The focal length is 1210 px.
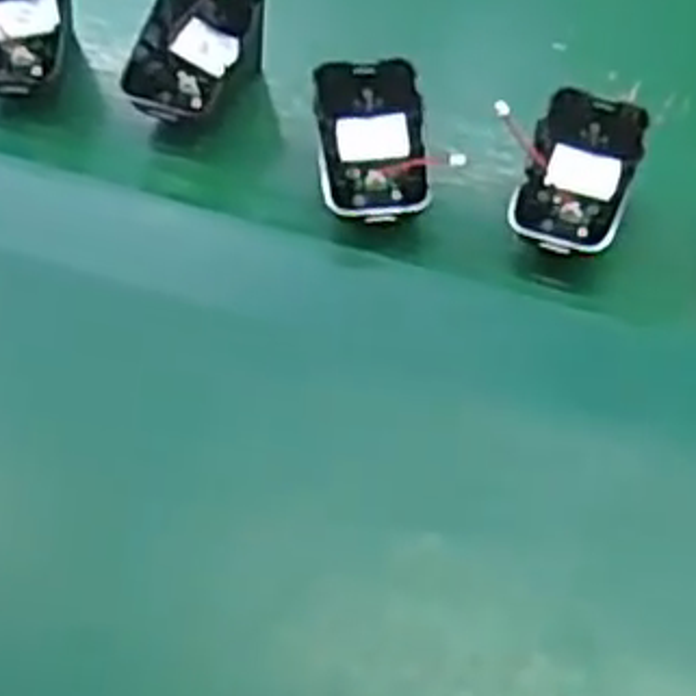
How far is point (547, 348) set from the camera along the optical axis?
485 mm

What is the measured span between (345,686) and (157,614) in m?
0.069

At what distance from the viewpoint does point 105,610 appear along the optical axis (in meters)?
0.415

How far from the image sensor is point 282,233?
523 mm

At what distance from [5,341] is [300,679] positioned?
0.173 metres

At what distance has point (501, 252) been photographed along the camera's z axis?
0.517 metres

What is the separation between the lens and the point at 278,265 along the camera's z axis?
1.670 feet

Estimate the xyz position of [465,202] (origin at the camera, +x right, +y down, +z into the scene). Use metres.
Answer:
(0.051, -0.061, 0.532)

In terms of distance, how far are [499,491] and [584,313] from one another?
0.308 feet

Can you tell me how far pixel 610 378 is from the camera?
0.474 metres

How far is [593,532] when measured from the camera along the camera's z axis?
0.430 meters

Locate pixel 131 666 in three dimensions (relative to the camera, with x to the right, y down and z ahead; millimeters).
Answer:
(-71, 105, 402)

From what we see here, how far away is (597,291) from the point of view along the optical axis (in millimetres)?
505

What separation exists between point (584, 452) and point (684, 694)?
0.107 meters

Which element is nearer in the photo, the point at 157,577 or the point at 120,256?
the point at 157,577

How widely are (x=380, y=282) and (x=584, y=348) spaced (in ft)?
0.286

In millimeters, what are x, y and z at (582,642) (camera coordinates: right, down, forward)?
(79, 100, 397)

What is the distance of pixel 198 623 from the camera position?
1.352ft

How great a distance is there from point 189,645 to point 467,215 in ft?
0.731

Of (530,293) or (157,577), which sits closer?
(157,577)
